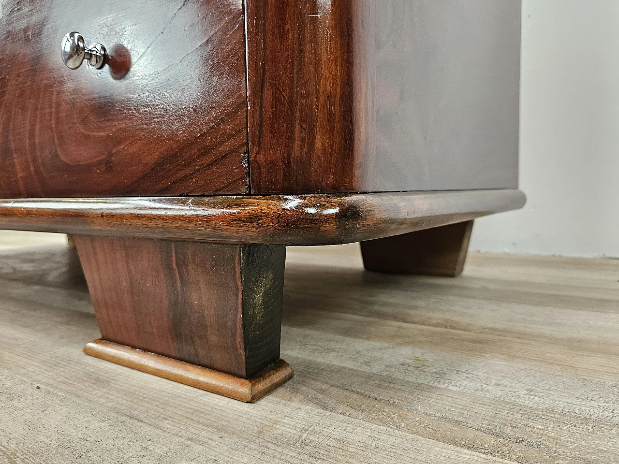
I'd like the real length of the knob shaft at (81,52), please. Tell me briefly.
Estimated 29 mm.
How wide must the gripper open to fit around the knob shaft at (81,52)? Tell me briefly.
Probably around 20 mm.
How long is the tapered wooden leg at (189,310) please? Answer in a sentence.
That's around 145 mm.
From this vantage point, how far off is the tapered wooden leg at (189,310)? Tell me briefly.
Close to 412 mm.
